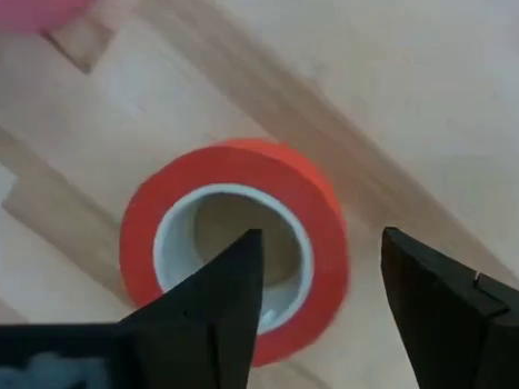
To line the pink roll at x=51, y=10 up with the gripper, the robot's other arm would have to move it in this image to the right.
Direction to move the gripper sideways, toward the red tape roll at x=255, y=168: left.
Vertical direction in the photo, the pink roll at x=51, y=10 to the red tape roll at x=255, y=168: down.
